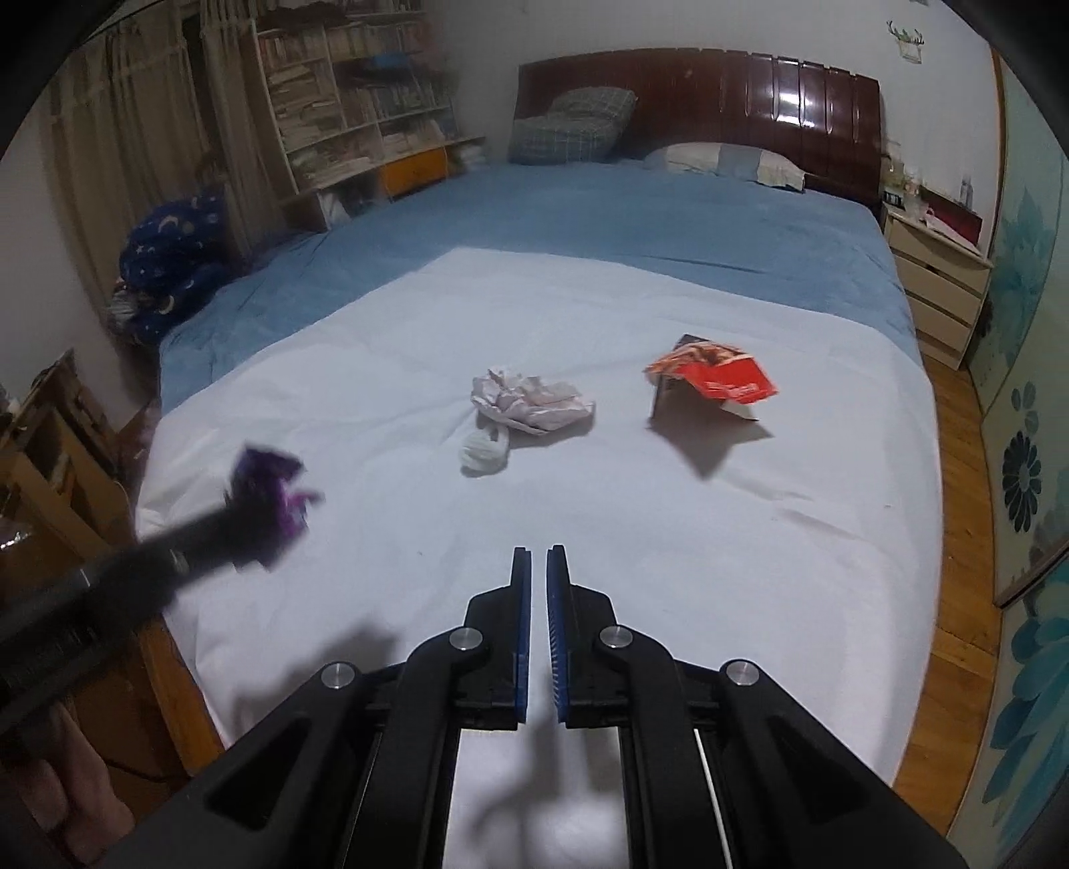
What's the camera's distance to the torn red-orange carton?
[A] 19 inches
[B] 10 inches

B

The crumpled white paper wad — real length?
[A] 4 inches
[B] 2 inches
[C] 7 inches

A

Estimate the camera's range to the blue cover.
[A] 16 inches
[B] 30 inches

B

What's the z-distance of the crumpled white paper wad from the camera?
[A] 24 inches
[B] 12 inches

B

